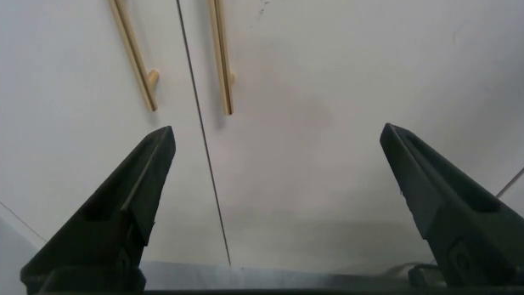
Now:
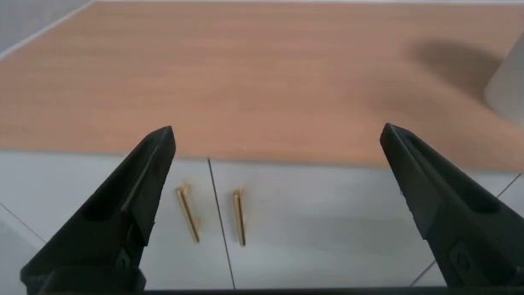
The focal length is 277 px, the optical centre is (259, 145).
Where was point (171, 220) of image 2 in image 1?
[103, 63]
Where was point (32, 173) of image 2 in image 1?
out of view
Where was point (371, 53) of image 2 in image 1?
out of view
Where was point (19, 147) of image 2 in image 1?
out of view
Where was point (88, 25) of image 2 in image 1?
out of view
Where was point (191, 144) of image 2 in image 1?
out of view
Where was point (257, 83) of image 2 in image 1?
out of view
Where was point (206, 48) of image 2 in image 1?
out of view
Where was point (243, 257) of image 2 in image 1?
[233, 169]
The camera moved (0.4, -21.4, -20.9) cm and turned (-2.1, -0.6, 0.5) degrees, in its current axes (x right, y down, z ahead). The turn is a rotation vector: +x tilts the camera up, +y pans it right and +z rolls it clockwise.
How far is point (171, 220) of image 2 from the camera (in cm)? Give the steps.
In image 1: (103, 63)
Lens distortion: small
With the camera's turn undone = (103, 63) rotated by (2.1, 0.6, -0.5) degrees = (104, 54)
Shift in y = 54 - 220 = -166 px
Pixels from centre = 54 - 145 = -91 px
Depth = (focal length * move down - pixels from centre * move ahead) / shift = (277 * (-21.4) - (-91) * (-20.9)) / (-166) = (-5927.8 - 1901.9) / (-166) = -7829.7 / (-166) = 47.2 cm
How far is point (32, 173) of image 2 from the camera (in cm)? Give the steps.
In image 1: out of view, so can't triangulate
Depth by eye ~ 38.2 cm
